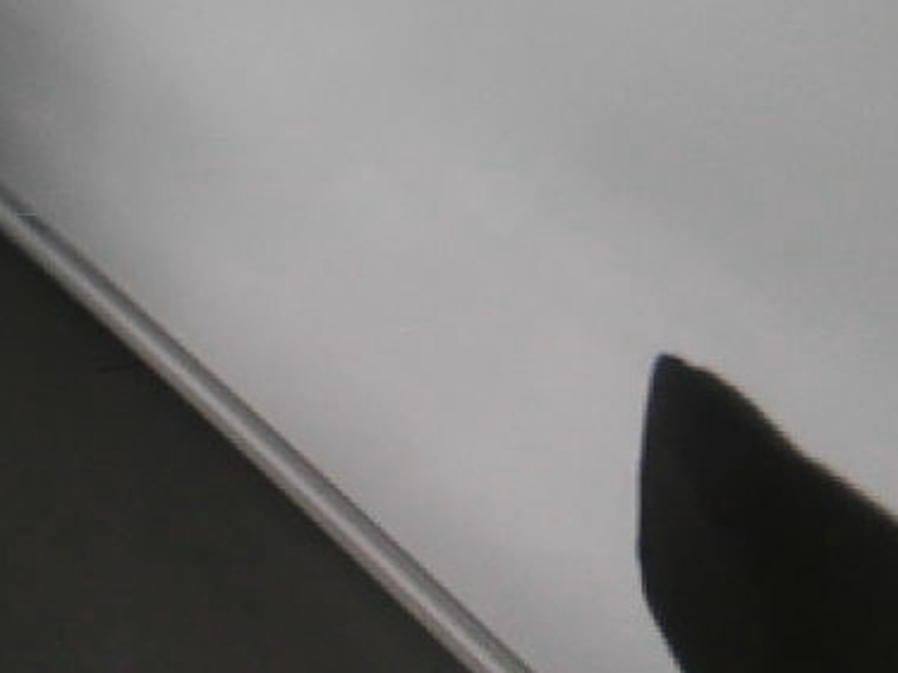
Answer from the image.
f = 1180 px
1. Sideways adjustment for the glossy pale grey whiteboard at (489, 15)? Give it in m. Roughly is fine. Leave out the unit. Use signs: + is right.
+0.06
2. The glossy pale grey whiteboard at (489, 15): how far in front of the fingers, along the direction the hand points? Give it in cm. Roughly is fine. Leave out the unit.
24
